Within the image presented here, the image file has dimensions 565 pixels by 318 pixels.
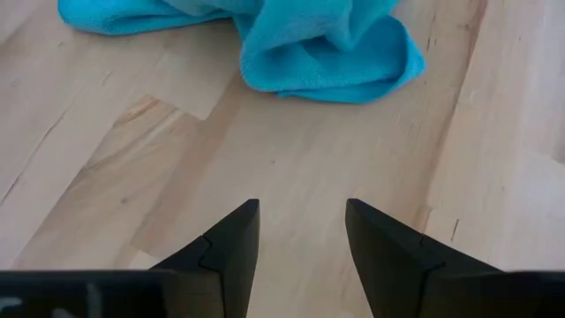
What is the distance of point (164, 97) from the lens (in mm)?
177

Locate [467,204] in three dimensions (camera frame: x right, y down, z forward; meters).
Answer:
(0.112, 0.027, 0.171)

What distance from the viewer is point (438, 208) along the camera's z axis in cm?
16.9

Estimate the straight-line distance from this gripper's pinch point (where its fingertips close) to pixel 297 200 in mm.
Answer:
55

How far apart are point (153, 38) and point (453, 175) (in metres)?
0.212

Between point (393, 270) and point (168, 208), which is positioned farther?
point (168, 208)

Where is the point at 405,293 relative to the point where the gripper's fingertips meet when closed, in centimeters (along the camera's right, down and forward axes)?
(1.9, 1.3, -4.2)

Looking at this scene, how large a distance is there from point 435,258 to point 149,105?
0.169 m

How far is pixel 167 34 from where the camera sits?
19.1cm

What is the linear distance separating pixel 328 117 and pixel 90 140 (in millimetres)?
143

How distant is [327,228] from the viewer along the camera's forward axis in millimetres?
161

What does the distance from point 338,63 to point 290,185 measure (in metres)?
0.086

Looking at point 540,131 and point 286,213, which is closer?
point 286,213

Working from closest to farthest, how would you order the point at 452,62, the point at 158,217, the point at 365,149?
the point at 158,217
the point at 365,149
the point at 452,62

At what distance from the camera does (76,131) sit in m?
0.167

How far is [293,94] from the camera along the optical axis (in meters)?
0.180

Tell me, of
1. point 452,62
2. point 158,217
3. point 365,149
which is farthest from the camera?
point 452,62

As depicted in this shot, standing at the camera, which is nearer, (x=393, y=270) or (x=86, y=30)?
(x=393, y=270)

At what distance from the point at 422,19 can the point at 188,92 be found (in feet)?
0.580

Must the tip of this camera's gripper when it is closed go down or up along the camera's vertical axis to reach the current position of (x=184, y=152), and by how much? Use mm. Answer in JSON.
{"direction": "up", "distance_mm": 23}

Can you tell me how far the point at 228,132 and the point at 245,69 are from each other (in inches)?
1.52

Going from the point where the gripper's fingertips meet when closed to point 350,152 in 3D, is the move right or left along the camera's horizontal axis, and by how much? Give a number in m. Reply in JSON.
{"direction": "right", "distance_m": 0.031}

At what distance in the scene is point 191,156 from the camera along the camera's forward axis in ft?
0.549

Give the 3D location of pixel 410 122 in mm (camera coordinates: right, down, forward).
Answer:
(83, -25, 184)

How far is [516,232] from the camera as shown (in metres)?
0.168

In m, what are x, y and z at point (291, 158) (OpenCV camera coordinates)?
(0.006, -0.001, 0.171)

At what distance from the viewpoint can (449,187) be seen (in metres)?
0.174
